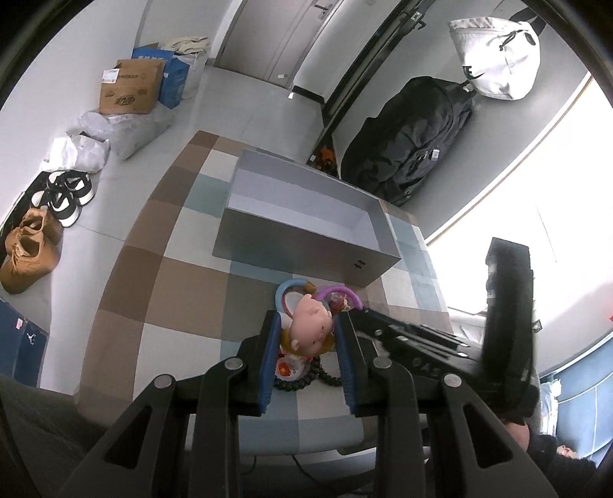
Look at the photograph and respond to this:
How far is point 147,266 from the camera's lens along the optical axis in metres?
0.170

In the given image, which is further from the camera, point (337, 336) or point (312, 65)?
point (312, 65)

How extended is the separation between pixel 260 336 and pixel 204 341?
0.311 feet

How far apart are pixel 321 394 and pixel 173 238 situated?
0.638ft

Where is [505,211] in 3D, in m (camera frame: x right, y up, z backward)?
(0.517, 0.129, -0.436)

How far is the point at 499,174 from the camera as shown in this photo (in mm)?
359

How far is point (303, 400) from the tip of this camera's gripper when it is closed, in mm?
91

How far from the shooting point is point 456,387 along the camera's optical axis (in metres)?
0.059

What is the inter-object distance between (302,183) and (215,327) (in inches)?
7.17

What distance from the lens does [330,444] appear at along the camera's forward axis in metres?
0.156

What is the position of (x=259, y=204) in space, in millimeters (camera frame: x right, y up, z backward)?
(-55, 68, -273)

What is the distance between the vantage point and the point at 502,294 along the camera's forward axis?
0.108 meters

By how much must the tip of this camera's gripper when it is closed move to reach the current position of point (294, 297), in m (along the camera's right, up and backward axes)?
(-0.010, 0.001, -0.088)

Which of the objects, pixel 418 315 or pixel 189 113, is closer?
pixel 418 315

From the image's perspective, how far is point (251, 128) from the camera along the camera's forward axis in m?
1.203

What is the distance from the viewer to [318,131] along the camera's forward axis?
1604 mm

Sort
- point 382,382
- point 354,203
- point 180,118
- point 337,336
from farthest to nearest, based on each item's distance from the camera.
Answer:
point 180,118
point 354,203
point 337,336
point 382,382

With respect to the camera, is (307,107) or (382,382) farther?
(307,107)

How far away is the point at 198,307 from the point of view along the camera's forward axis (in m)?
0.176

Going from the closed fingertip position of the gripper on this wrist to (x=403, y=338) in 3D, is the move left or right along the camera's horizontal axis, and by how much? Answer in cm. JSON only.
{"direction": "right", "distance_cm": 7.0}

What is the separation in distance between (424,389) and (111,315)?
20.3 centimetres

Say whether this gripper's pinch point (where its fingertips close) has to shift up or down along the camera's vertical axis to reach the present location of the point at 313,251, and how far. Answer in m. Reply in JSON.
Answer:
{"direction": "up", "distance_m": 0.044}

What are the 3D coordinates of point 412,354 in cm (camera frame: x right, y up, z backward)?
(6.9, -6.0, -13.3)

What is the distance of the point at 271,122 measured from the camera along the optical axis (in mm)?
1350

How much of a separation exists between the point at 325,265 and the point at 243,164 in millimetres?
139

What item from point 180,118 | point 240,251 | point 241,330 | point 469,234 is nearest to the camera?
point 241,330

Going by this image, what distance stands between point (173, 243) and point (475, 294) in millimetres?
1067
